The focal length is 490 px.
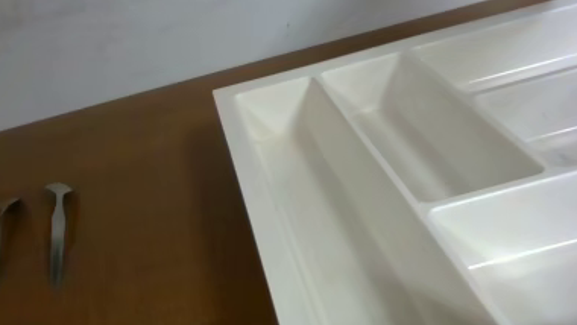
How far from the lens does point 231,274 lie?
1.093ft

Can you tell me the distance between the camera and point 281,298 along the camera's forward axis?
0.815 ft

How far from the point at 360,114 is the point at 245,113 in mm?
110

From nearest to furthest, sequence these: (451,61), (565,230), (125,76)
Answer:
(565,230), (451,61), (125,76)

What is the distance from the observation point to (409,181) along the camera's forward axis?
1.281ft

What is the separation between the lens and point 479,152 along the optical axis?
1.187 feet

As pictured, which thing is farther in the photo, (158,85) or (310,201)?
(158,85)

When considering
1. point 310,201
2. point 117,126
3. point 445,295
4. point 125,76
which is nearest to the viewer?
point 445,295

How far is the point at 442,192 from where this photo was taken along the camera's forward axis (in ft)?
1.230

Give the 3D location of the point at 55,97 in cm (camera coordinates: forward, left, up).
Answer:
(58.3, 28.8, 8.0)

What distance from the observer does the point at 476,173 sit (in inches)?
14.42

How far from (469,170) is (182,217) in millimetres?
219

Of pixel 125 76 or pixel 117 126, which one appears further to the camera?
pixel 125 76

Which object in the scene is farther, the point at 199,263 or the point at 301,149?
the point at 301,149

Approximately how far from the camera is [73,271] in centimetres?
35.5

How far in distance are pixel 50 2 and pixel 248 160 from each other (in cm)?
34.2

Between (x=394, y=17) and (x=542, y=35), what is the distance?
196mm

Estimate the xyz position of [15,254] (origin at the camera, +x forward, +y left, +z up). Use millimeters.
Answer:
(381, 226, -76)

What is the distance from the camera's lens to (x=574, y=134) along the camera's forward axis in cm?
40.4

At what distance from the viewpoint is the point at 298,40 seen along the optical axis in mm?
628

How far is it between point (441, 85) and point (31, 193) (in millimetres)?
382

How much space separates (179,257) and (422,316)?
0.170m

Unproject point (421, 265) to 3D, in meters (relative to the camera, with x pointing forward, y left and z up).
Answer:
(0.285, -0.074, -0.058)
